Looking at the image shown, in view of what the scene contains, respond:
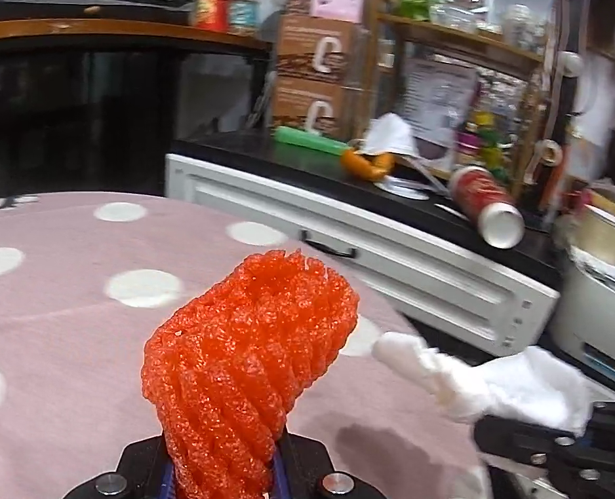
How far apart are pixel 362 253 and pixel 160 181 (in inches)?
35.29

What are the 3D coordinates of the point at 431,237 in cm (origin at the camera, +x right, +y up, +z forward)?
(19.9, 2.3, 62.2)

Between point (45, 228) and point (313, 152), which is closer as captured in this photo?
point (45, 228)

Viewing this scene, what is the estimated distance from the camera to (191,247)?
1.455ft

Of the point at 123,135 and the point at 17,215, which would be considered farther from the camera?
the point at 123,135

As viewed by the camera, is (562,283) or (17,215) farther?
(562,283)

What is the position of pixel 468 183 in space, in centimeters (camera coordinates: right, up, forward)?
(26.7, 11.4, 62.3)

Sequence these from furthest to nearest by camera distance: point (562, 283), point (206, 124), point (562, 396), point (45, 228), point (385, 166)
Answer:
point (206, 124) → point (385, 166) → point (562, 283) → point (45, 228) → point (562, 396)

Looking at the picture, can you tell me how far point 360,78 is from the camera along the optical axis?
34.92 inches

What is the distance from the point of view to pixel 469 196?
606 mm

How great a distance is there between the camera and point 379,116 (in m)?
0.888

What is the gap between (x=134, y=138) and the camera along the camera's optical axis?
4.183 ft

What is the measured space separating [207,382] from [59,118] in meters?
1.436

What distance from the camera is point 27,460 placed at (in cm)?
16.5

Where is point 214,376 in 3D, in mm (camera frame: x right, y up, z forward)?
(-19, -27, 80)

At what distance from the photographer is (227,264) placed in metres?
0.424

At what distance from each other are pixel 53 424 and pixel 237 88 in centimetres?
115.4

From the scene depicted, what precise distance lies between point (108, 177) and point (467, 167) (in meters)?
1.255

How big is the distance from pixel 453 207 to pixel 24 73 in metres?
1.789

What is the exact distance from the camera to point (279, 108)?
952 millimetres

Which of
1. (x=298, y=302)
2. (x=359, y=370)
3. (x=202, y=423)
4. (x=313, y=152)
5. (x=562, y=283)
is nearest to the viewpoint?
(x=202, y=423)

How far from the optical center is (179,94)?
126.2 centimetres

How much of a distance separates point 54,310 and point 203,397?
28.6cm
